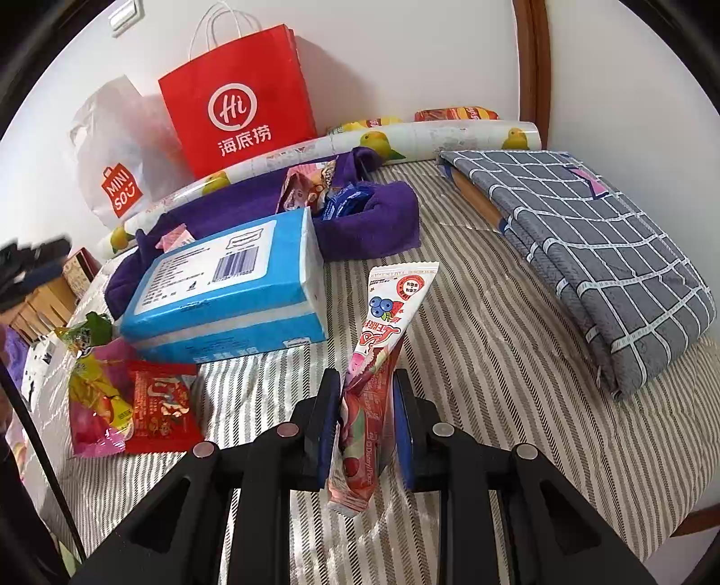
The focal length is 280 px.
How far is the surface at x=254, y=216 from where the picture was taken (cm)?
Around 33.4 centimetres
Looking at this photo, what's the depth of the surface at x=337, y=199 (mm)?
Around 249 millimetres
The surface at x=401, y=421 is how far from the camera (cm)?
Around 8.8 centimetres
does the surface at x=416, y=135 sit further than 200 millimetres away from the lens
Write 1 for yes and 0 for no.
1
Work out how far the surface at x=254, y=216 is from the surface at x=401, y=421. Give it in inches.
Around 13.1 inches
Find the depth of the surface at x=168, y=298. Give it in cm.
Around 15.1 centimetres
